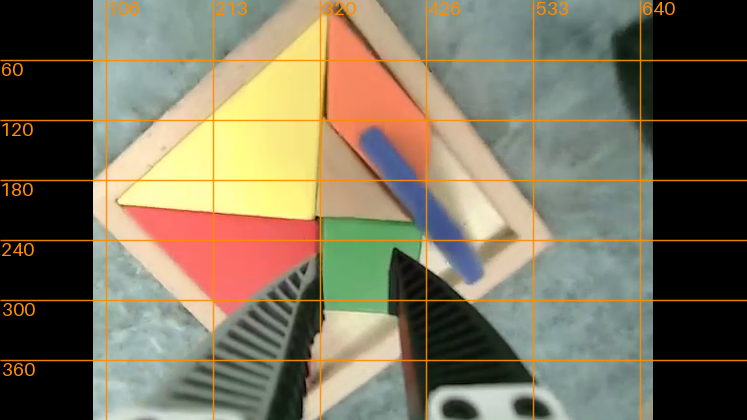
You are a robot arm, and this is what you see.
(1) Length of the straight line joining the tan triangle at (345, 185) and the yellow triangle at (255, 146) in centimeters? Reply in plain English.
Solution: The real-world distance between the tan triangle at (345, 185) and the yellow triangle at (255, 146) is approximately 3.4 cm.
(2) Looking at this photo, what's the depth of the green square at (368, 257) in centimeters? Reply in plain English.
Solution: Measured from the camera, the green square at (368, 257) is 15.8 cm away.
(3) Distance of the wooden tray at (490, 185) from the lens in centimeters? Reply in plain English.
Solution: The wooden tray at (490, 185) sits 15.6 cm from the camera.
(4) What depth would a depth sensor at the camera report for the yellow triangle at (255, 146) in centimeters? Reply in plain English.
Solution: From where the picture was taken, the yellow triangle at (255, 146) is about 15.2 cm away.
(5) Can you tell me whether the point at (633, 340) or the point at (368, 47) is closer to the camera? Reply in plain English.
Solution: Looking at the point at (633, 340) and the point at (368, 47), the camera sits closer to the point at (368, 47).
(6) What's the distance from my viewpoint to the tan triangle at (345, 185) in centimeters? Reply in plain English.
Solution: The camera sees the tan triangle at (345, 185) at a depth of 15.4 cm.
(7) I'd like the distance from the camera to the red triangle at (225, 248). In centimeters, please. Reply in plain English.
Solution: The red triangle at (225, 248) appears at a camera distance of 15.9 cm.
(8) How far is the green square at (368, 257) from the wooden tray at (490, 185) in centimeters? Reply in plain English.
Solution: A straight line from the green square at (368, 257) to the wooden tray at (490, 185) would be 5.1 cm long.
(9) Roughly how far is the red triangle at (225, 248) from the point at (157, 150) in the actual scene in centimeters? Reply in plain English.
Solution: The straight-line distance between the red triangle at (225, 248) and the point at (157, 150) is 4.1 cm.
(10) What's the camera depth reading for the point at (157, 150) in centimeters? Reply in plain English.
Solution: The estimated depth of the point at (157, 150) from the camera is 15.2 cm.
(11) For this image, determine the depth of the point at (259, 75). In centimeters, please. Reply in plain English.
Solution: Looking through the camera, the point at (259, 75) is about 14.7 cm away.
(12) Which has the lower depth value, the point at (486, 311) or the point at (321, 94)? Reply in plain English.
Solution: Of the point at (486, 311) and the point at (321, 94), the shallower in depth is the point at (321, 94).
